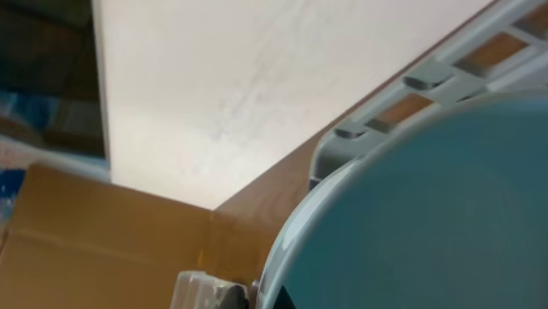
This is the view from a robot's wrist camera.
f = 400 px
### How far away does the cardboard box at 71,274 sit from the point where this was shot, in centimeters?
112.6cm

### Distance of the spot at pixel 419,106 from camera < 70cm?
yes

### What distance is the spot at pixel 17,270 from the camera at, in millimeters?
1074mm

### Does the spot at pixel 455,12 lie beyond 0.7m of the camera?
no

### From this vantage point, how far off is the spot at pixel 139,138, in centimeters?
83.9cm

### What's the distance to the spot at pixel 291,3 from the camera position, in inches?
15.3in

